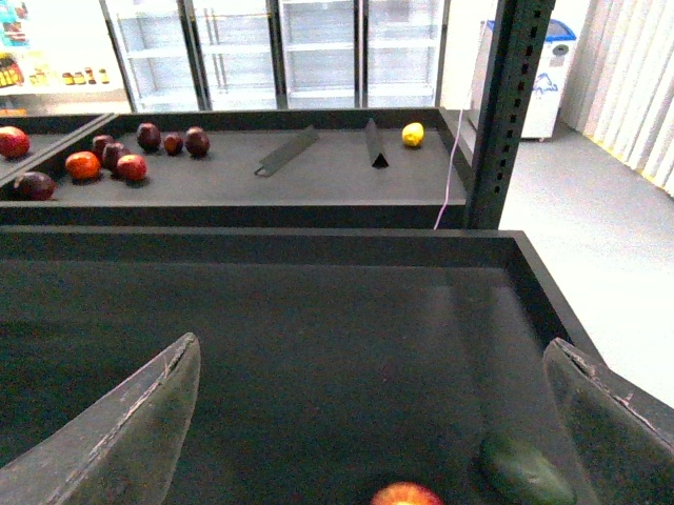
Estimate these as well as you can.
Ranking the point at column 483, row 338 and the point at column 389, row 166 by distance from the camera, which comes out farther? The point at column 389, row 166.
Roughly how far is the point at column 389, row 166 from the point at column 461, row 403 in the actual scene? 0.803 m.
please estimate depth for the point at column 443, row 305 0.710 m.
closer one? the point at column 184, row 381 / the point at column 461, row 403 The point at column 184, row 381.
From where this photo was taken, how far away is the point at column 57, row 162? 1.235 m.
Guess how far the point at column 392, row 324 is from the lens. 0.675 m.
